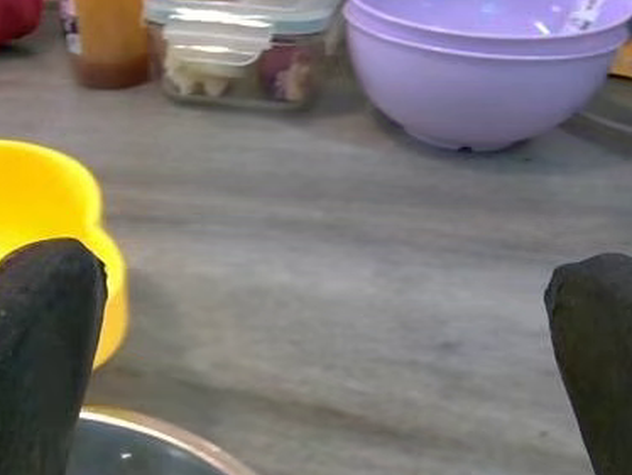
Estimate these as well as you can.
Depth check: which is nearer the camera, point (x=325, y=51) or point (x=413, y=360)? Tell me briefly. It looks like point (x=413, y=360) is nearer.
the depth at point (x=125, y=154) (cm)? No need to be exact. Tell me briefly. Point (x=125, y=154) sits about 35 centimetres away.
How far does the camera sit from point (x=583, y=56) (cm)? No need to be exact. Tell me briefly. Maybe 31 centimetres.
Does point (x=573, y=242) lie beyond 20 centimetres of the camera? Answer yes or no. yes
Depth-wise, which is further back, point (x=252, y=409) or point (x=426, y=274)? Tell me briefly. I think point (x=426, y=274).
Please estimate how far point (x=426, y=274) lies from point (x=325, y=51). I need it in cm. No need to be exact. Tell me briefly. 17 centimetres
